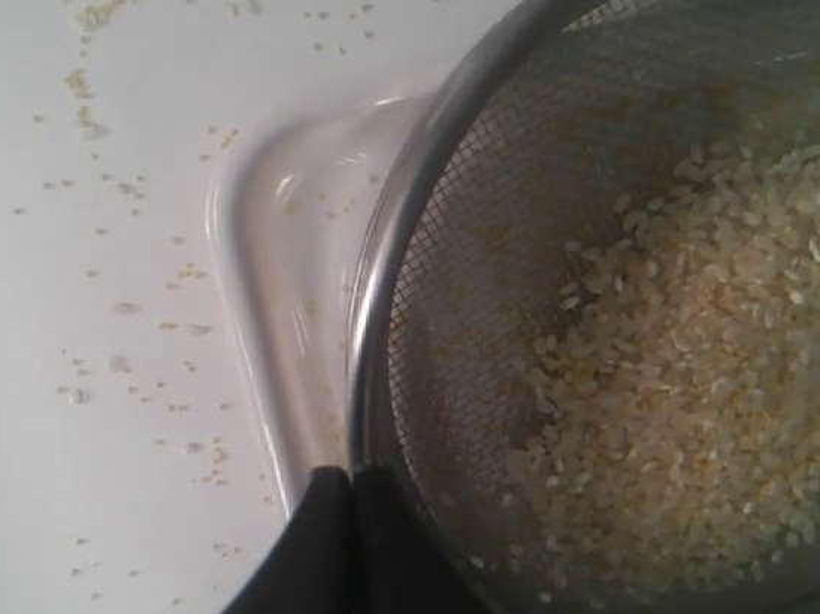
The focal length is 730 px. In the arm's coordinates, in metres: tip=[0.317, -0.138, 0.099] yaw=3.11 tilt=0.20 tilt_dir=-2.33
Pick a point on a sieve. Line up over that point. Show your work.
Sieve: pixel (572, 111)
Where the gripper would land: (307, 388)
Gap right in the picture ≈ 0.062 m
Gap up in the picture ≈ 0.070 m
Picture right, in the arm's axes = (cos(yaw), sin(yaw)) = (cos(3.11), sin(3.11)) = (-1.000, 0.032)
Picture up, in the arm's axes = (-sin(yaw), cos(yaw)) = (-0.032, -1.000)
Move = gap right · picture right + gap up · picture up = 0.062 · (-1.000, 0.032) + 0.070 · (-0.032, -1.000) = (-0.064, -0.068) m
New position = tip + move = (0.317, -0.138) + (-0.064, -0.068) = (0.253, -0.206) m
Distance to move = √((-0.064)² + (-0.068)²) = 0.093 m
Lined up before moving (within 0.02 m)? 0.093 ≥ 0.02, so no
